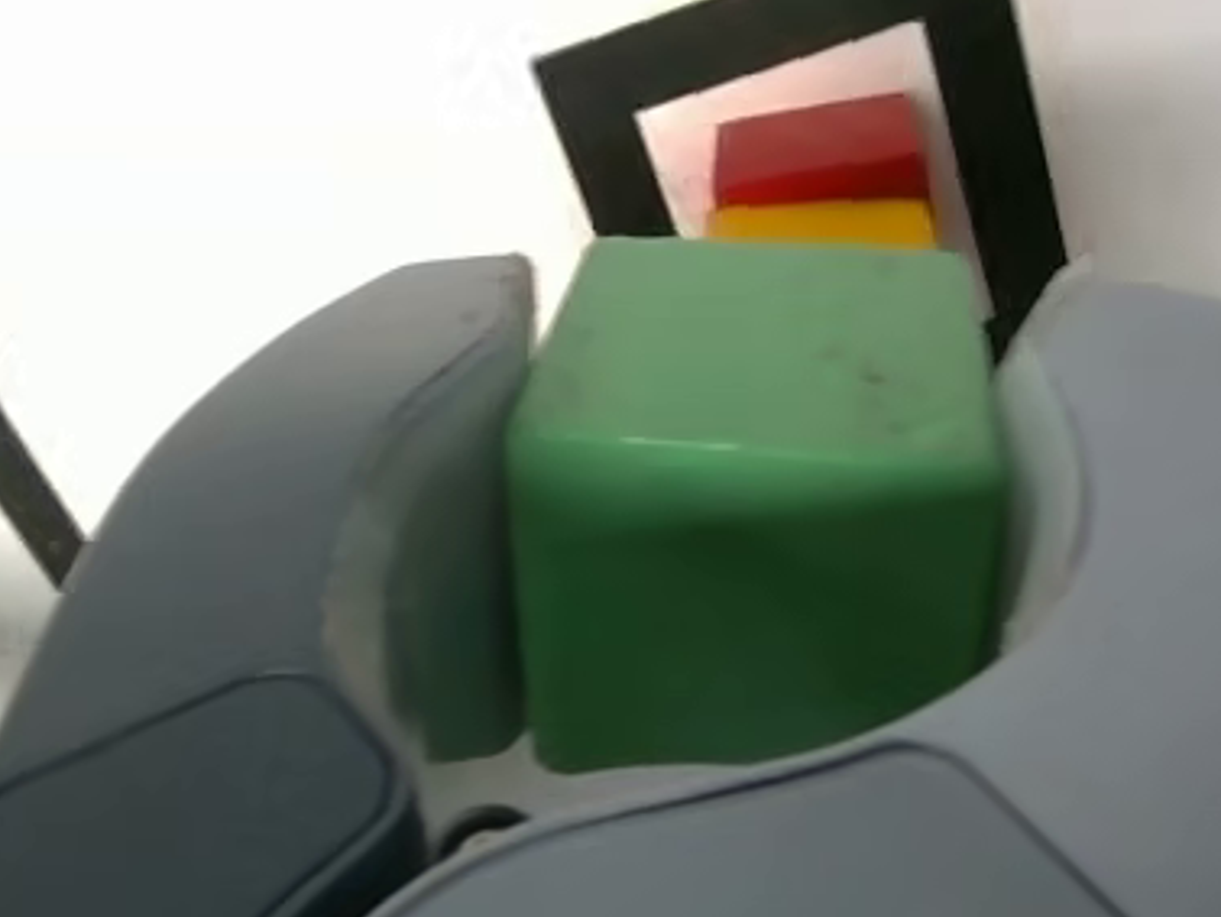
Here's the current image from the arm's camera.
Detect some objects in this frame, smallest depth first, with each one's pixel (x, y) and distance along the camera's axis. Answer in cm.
1. yellow block: [908, 225]; 22.4 cm
2. red block: [872, 147]; 24.0 cm

